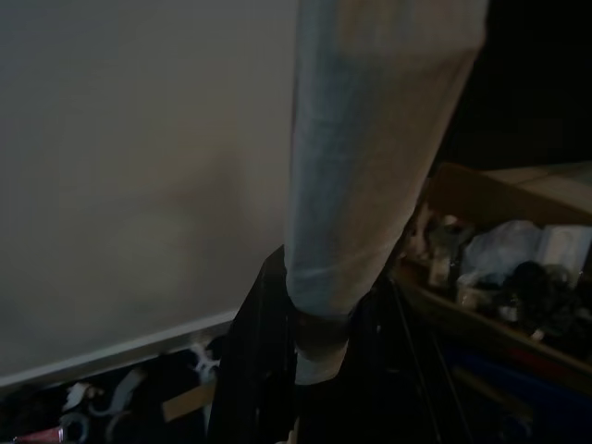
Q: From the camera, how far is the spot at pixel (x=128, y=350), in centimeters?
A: Roughly 63.1 cm.
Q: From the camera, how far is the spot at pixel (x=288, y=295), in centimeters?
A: Roughly 7.3 cm.
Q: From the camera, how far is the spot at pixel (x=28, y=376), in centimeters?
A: Roughly 60.4 cm.
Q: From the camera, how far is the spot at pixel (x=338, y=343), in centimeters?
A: Roughly 8.4 cm.
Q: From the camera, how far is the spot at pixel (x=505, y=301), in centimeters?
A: Roughly 61.8 cm.
